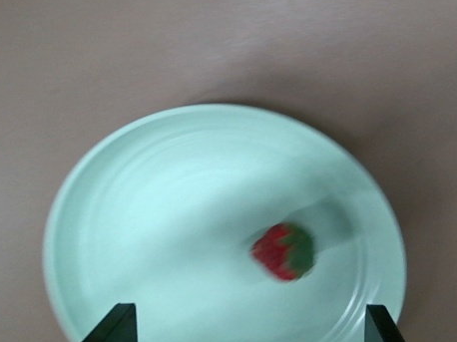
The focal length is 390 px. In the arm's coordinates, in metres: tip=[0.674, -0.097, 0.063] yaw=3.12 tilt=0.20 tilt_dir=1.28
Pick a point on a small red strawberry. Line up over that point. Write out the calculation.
Small red strawberry: pixel (285, 247)
Going straight down, the gripper lands at: (261, 258)
Error right in the picture: about 0.013 m
Error up in the picture: about 0.008 m
Picture right, in the arm's axes = (cos(yaw), sin(yaw)) = (cos(3.12), sin(3.12)) = (-1.000, 0.022)
Picture up, in the arm's axes = (-sin(yaw), cos(yaw)) = (-0.022, -1.000)
Move = error right * picture right + error up * picture up = 0.013 * (-1.000, 0.022) + 0.008 * (-0.022, -1.000) = (-0.013, -0.008) m
Target = tip + move = (0.674, -0.097) + (-0.013, -0.008) = (0.661, -0.105) m
Distance to move = sqrt((-0.013)^2 + (-0.008)^2) = 0.015 m
Lined up already (within 0.02 m)? 0.015 < 0.02, so yes
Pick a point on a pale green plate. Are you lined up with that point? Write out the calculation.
Pale green plate: pixel (159, 214)
Going straight down, the gripper lands at: (261, 258)
Error right in the picture: about -0.061 m
Error up in the picture: about 0.018 m
Picture right, in the arm's axes = (cos(yaw), sin(yaw)) = (cos(3.12), sin(3.12)) = (-1.000, 0.022)
Picture up, in the arm's axes = (-sin(yaw), cos(yaw)) = (-0.022, -1.000)
Move = error right * picture right + error up * picture up = -0.061 * (-1.000, 0.022) + 0.018 * (-0.022, -1.000) = (0.061, -0.019) m
Target = tip + move = (0.674, -0.097) + (0.061, -0.019) = (0.735, -0.116) m
Distance to move = sqrt(0.061^2 + (-0.019)^2) = 0.064 m
Lined up (within 0.02 m)? 0.064 >= 0.02, so no
